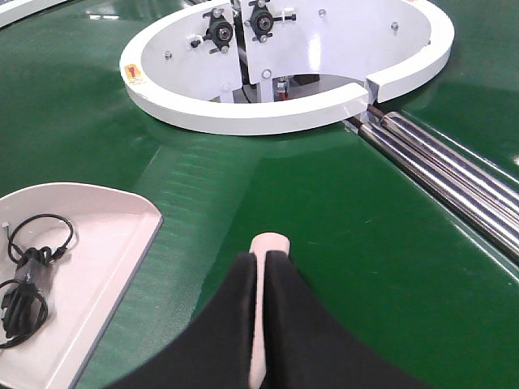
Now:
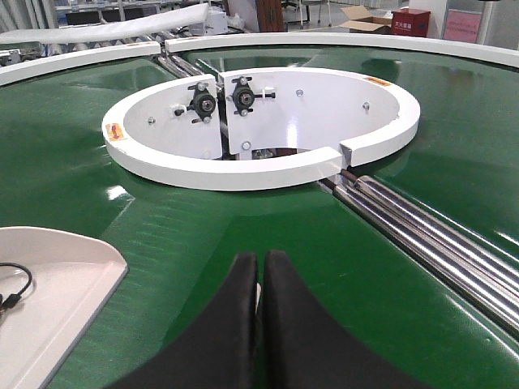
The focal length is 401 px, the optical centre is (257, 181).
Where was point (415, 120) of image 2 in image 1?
[448, 46]
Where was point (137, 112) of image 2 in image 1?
[153, 48]
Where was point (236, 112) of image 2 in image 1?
[254, 38]
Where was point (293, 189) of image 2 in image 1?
[318, 130]
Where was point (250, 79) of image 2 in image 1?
[268, 0]
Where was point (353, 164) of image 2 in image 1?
[380, 99]
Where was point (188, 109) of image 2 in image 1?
[205, 39]
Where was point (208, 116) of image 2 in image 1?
[226, 45]
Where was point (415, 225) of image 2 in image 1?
[443, 165]
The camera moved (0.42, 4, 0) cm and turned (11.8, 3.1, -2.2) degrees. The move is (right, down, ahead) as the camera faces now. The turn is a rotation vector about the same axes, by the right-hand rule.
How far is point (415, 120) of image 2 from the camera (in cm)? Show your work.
Match in image 1: (448, 46)
Lens distortion: small
Corrected for the turn = (448, 46) rotated by (-11.8, -3.1, 2.2) degrees = (418, 142)
Parallax in y = 142 - 120 = 22 px
Pixels from centre = 142 - 181 = -39 px
Depth = (focal length * move down - pixels from centre * move ahead) / parallax = (401 * 4 - (-39) * 0) / 22 = (1604 - 0) / 22 = 1604 / 22 = 72.9 cm
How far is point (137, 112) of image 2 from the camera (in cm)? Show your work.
Match in image 1: (153, 48)
Lens distortion: small
Corrected for the turn = (153, 48) rotated by (-11.8, -3.1, 2.2) degrees = (138, 130)
Parallax in y = 130 - 112 = 18 px
Pixels from centre = 130 - 181 = -51 px
Depth = (focal length * move down - pixels from centre * move ahead) / parallax = (401 * 4 - (-51) * 0) / 18 = (1604 - 0) / 18 = 1604 / 18 = 89.1 cm
